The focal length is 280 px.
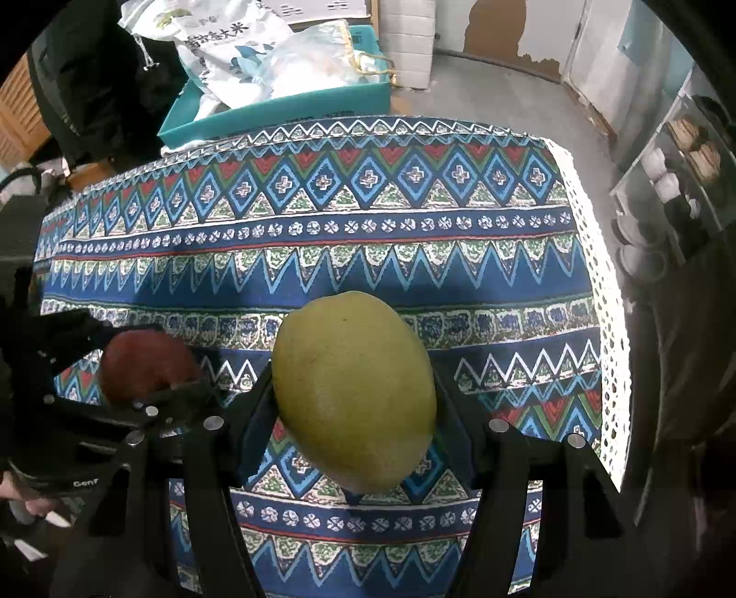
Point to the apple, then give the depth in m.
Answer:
(147, 364), 0.132 m

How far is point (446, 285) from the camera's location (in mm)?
184

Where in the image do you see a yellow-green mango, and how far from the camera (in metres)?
[354, 391], 0.087 metres

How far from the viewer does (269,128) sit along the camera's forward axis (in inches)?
8.75

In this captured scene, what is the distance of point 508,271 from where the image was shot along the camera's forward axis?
6.96 inches

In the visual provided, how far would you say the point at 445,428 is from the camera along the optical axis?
0.088 metres

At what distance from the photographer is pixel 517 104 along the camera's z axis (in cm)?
79.3

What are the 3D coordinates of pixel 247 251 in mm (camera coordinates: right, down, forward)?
(-84, -35, 208)

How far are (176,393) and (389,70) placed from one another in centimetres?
41.2

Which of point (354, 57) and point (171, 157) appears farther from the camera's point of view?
point (354, 57)

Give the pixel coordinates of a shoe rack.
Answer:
[681, 152]

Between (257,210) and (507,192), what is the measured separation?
0.661ft

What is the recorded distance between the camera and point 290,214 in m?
0.212

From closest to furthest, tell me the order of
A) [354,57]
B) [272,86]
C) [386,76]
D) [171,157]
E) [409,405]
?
[409,405] < [171,157] < [354,57] < [386,76] < [272,86]

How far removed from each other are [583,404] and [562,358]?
3.7 cm

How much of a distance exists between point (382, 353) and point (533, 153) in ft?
0.727

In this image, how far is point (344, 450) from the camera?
0.085m

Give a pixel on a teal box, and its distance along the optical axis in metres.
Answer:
[276,115], 0.312 metres

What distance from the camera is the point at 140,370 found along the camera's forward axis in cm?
12.7

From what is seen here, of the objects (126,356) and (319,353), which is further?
(126,356)

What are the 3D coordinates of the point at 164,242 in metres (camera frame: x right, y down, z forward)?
(-0.177, -0.051, 0.216)
